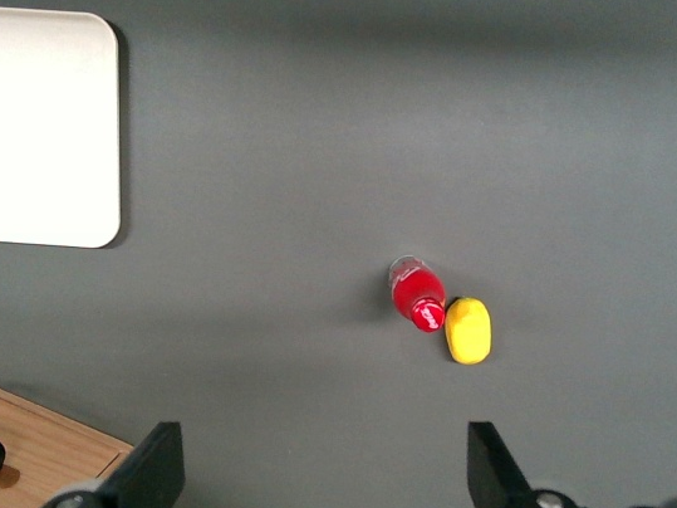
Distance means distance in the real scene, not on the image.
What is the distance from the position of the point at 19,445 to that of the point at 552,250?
66.0 centimetres

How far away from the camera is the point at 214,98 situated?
56.6 centimetres

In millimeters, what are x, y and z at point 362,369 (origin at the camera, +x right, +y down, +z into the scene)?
(30, 144, 604)

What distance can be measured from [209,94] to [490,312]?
423 millimetres

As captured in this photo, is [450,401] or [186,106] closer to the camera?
[186,106]

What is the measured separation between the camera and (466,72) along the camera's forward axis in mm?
551

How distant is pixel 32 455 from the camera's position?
544 millimetres

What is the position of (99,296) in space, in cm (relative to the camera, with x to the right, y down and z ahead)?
(-29.6, 5.3, 60.4)

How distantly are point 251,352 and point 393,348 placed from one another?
17.7 centimetres

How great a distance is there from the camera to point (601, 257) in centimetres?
57.3

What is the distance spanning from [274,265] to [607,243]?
0.402 meters

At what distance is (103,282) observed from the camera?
602 millimetres

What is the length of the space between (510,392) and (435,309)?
0.271 meters

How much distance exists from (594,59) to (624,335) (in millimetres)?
330

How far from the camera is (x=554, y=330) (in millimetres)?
587

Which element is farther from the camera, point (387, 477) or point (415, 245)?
point (387, 477)

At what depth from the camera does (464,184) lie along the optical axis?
56.8cm

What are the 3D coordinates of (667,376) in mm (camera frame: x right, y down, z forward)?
(414, 154, 590)

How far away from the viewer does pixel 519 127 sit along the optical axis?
21.93 inches

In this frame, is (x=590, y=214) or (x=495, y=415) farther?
(x=495, y=415)

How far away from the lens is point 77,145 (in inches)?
22.75
